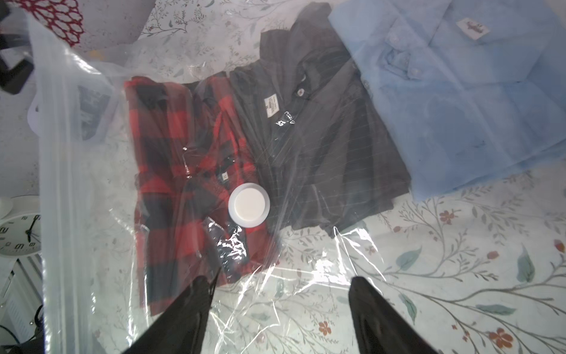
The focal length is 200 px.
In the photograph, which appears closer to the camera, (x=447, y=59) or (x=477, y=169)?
(x=477, y=169)

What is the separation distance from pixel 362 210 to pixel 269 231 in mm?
127

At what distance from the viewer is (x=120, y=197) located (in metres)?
0.421

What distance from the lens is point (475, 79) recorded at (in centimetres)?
24.2

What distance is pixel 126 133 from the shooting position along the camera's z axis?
0.460 metres

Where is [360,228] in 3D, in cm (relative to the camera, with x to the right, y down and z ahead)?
(9.5, 5.9, 25.1)

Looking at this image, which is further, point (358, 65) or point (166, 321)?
point (358, 65)

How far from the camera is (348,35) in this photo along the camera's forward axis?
0.306 metres

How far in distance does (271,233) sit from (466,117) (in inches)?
10.75

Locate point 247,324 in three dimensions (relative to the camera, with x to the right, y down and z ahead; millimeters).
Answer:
(-49, 187, 275)

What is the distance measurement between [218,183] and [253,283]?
0.142 meters

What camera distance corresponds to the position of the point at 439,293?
21.3cm

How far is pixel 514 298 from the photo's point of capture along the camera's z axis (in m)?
0.194

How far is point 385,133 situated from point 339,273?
17.4 centimetres

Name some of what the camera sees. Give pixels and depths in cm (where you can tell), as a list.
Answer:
- round white valve cap (249,204): 25.5 cm
- zip strip (63,191)
- red-and-black plaid shirt (168,173)
- light blue shirt (462,107): 24.0 cm
- dark striped shirt (331,148): 27.2 cm

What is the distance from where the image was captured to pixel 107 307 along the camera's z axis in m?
0.369

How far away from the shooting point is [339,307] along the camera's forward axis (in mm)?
242

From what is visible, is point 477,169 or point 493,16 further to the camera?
point 493,16
